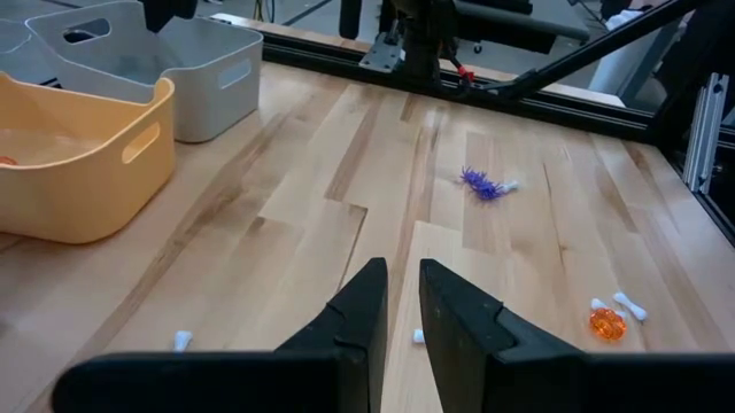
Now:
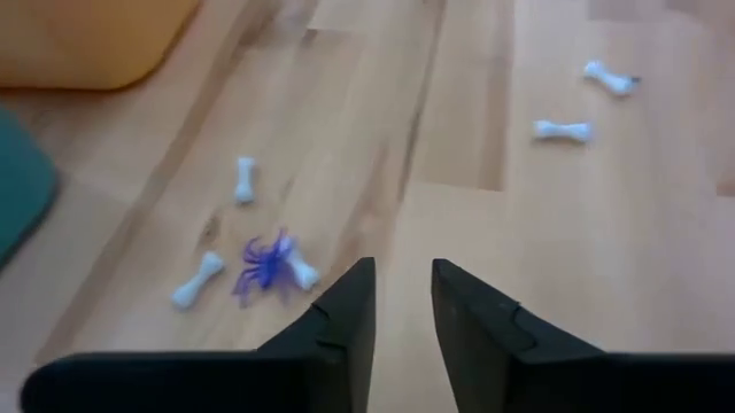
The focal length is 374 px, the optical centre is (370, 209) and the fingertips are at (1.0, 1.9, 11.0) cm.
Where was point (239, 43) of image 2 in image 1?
[195, 221]
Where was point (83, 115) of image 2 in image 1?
[41, 261]
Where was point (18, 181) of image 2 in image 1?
out of view
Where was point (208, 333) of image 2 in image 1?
out of view
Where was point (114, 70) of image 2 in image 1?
[84, 229]
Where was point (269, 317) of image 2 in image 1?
out of view
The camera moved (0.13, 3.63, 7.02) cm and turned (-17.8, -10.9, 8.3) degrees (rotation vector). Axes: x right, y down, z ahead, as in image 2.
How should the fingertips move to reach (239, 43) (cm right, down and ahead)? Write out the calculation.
In image 1: (195, 221)
Lens distortion: small
Without the rotation = (195, 221) rotated by (17.8, 10.9, -8.3) degrees = (267, 125)
Parallax in y = 125 - 43 = 82 px
Pixels from centre = 125 - 209 = -84 px
Depth = (focal length × move down - pixels from centre × move ahead) / parallax = (374 × 3.63 - (-84) × 7.02) / 82 = (1357.62 - (-589.68)) / 82 = 1947.3 / 82 = 23.7 cm
Right of the camera ≈ -8.4 cm
Down from the camera ≈ -10.8 cm
From the fingertips = (right, down, depth) - fingertips = (-8.4, -10.8, 23.7) - (1.0, 1.9, 11.0) = (-9.4, -12.7, 12.7) cm
Between the fingers? no
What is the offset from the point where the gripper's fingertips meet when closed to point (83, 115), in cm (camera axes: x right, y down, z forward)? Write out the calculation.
In image 1: (41, 261)
Lens distortion: small
Without the rotation = (41, 261) rotated by (17.8, 10.9, -8.3) degrees = (154, 181)
Parallax in x = 154 - 83 = 71 px
Pixels from centre = 154 - 370 = -216 px
Depth = (focal length × move right - pixels from centre × move ahead) / parallax = (374 × 0.13 - (-216) × 7.02) / 71 = (48.62 - (-1516.32)) / 71 = 1564.94 / 71 = 22.0 cm
Right of the camera ≈ -17.2 cm
Down from the camera ≈ -5.7 cm
From the fingertips = (right, down, depth) - fingertips = (-17.2, -5.7, 22.0) - (1.0, 1.9, 11.0) = (-18.2, -7.6, 11.0) cm
Between the fingers? no
